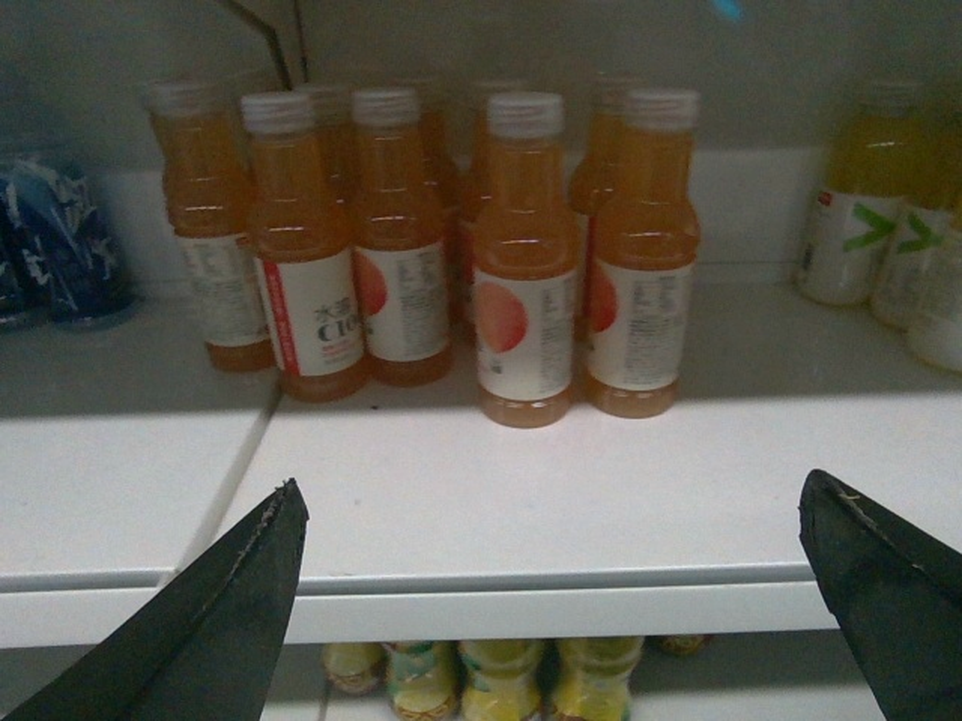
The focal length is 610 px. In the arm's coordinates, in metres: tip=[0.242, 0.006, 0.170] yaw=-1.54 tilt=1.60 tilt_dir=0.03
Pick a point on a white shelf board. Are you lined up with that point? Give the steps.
White shelf board: at (459, 526)
Where the gripper would land if lowered vertically: below the picture
Error right in the picture ≈ -0.030 m
Error up in the picture ≈ 0.168 m
Picture right, in the arm's axes = (cos(yaw), sin(yaw)) = (cos(-1.54), sin(-1.54)) = (0.031, -1.000)
Picture up, in the arm's axes = (-sin(yaw), cos(yaw)) = (1.000, 0.031)
Move = error right · picture right + error up · picture up = -0.030 · (0.031, -1.000) + 0.168 · (1.000, 0.031) = (0.167, 0.035) m
New position = tip + move = (0.242, 0.006) + (0.167, 0.035) = (0.409, 0.041) m
Distance to move = √(0.167² + 0.035²) = 0.171 m
Lined up (within 0.02 m)? 0.171 ≥ 0.02, so no
